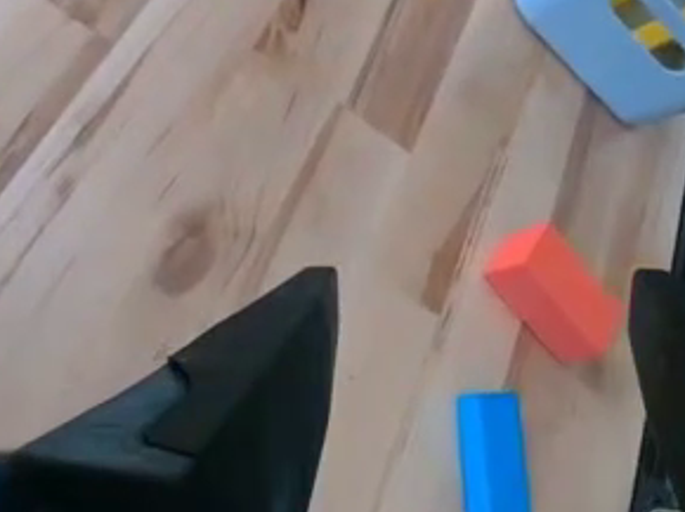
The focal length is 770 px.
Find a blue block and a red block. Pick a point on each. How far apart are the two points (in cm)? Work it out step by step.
Blue block: at (494, 454), depth ≈ 32.2 cm
Red block: at (551, 293), depth ≈ 34.9 cm
Offset across the image ≈ 6.9 cm
Depth offset = 34.9 − 32.2 = 2.7 cm
Distance = √(offset across the image² + depth offset²) = √(6.9² + 2.7²) = 7.4 cm
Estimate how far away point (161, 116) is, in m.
0.299
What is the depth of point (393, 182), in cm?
35.4
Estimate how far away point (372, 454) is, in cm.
30.6
